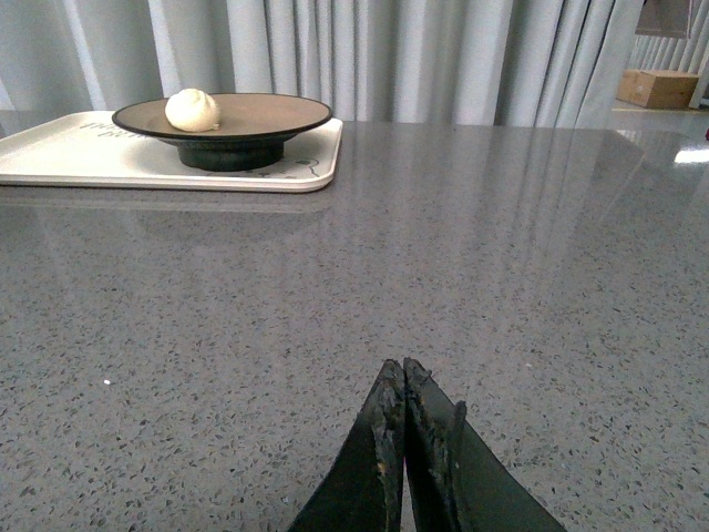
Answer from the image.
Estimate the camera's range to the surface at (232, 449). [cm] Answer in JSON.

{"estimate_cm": 17}

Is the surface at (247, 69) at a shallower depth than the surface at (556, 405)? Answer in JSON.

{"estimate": false}

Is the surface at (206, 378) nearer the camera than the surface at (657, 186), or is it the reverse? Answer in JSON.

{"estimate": "surface at (206, 378)"}

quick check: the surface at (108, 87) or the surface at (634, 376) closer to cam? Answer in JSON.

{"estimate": "surface at (634, 376)"}

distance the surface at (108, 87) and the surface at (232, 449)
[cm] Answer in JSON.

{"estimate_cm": 68}

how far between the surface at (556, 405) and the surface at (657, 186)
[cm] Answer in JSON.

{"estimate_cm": 37}

